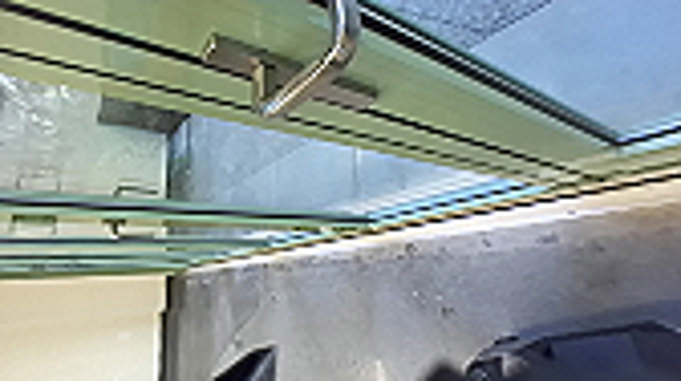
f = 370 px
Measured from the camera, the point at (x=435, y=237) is 143.4 centimeters away.
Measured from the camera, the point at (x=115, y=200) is 100.4 centimeters away.
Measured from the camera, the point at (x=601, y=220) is 100.0 centimeters away.
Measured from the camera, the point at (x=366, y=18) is 33.1 centimeters away.
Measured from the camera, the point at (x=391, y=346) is 157.6 centimeters away.
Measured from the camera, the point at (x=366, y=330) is 170.2 centimeters away.
